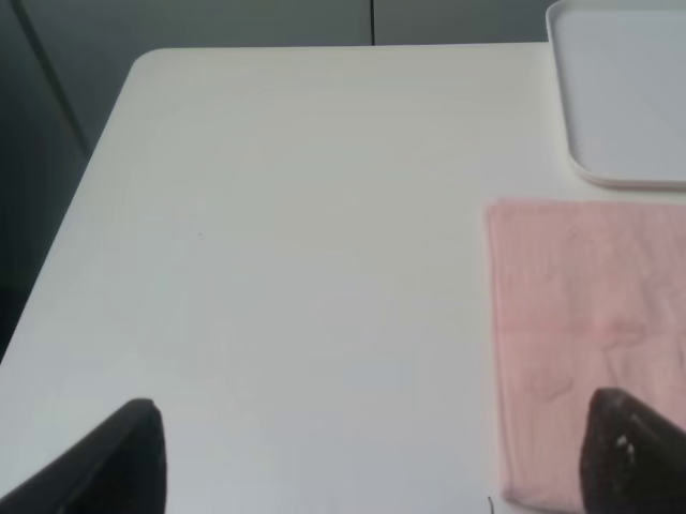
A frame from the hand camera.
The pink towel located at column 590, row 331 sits 36.0 cm from the gripper's fingertips.
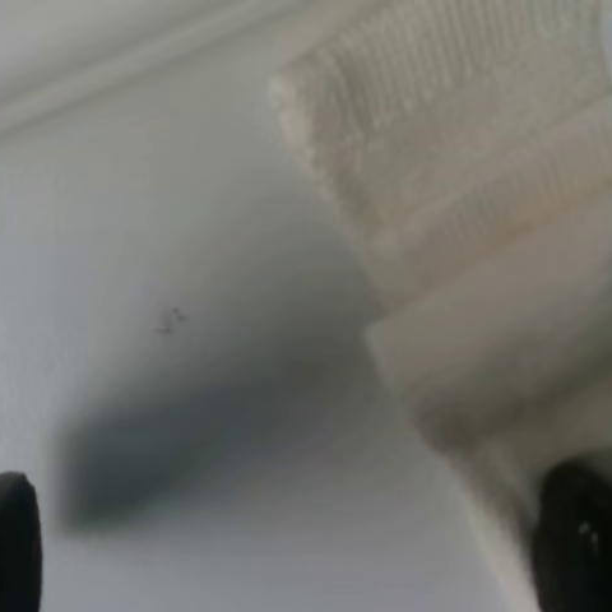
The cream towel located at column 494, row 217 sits 5.4 cm from the gripper's fingertips.
